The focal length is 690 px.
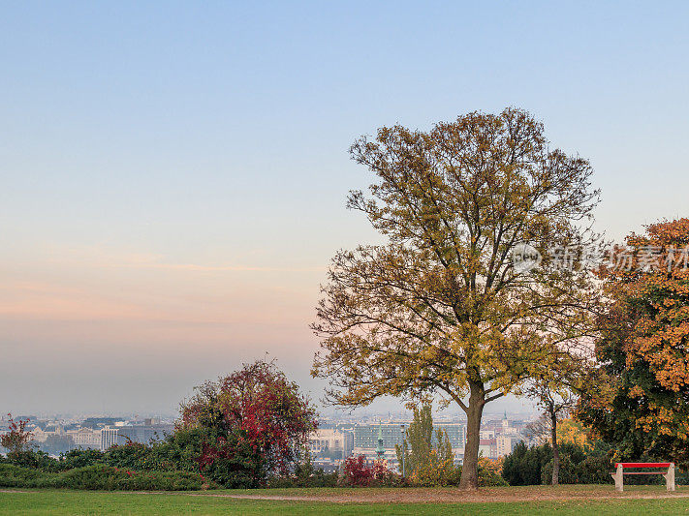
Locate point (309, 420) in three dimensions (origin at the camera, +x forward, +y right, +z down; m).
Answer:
(23.79, -1.21, 5.64)

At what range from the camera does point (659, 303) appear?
2282cm

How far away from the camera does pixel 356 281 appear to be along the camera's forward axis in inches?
776

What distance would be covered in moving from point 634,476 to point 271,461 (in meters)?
15.1

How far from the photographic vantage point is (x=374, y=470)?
22.3 metres

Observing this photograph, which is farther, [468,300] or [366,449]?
[366,449]

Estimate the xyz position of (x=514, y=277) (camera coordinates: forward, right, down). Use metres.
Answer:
(19.95, 4.92, 0.56)

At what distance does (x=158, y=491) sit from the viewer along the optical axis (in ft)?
62.1

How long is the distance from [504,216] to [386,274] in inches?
146

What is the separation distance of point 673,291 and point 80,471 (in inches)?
759

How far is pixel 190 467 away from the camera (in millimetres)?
21064

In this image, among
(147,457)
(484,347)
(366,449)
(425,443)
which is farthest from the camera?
(366,449)

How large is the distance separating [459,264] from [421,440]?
11276 millimetres

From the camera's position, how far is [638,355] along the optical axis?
74.0 feet

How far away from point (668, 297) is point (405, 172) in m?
10.1

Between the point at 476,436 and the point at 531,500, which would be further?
the point at 476,436

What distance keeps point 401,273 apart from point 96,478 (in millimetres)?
10295

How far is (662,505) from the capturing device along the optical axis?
48.0 feet

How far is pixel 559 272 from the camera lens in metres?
19.7

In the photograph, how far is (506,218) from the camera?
19279 millimetres

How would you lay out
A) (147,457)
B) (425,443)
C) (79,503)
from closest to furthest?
1. (79,503)
2. (147,457)
3. (425,443)

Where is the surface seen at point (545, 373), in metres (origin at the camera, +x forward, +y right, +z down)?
(17.96, 5.24, 3.01)

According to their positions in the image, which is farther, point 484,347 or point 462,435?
point 462,435
